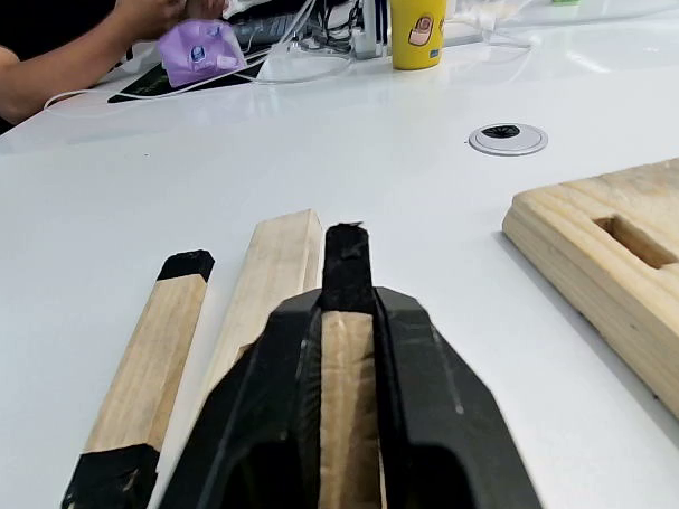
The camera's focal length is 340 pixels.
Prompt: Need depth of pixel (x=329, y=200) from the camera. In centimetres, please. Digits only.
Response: 24.1

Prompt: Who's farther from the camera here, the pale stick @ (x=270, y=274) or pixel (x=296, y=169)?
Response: pixel (x=296, y=169)

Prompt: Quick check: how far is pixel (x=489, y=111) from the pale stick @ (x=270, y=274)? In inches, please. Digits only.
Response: 10.9

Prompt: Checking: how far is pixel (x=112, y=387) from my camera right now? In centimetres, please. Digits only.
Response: 13.6

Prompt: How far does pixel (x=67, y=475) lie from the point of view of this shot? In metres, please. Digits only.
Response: 0.119

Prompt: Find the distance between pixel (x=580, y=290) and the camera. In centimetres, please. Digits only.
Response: 14.3

